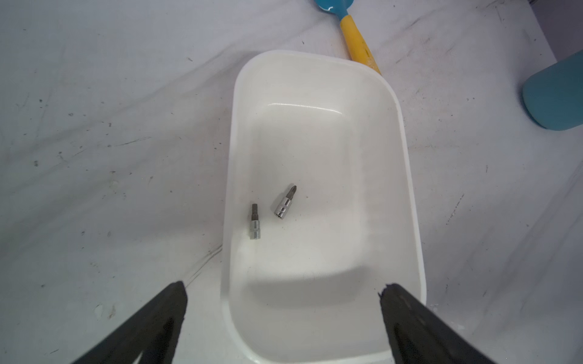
Does the garden fork sit on the left-hand side of the gripper in this picture? True or false?
False.

Ignoring left-right and up-down, how far ahead of the fingers along the gripper's pointing direction is the storage box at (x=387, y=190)? (Unit: centimeters) Number only.
12.3

Tell me how much farther the gripper must advance to line up with the garden fork. (Unit: centimeters) Number only.
26.3

Is the garden fork higher or lower than the gripper's aim point in the wrist camera, and by what distance? (Unit: centimeters) Number only. Count up as positive.
12.0

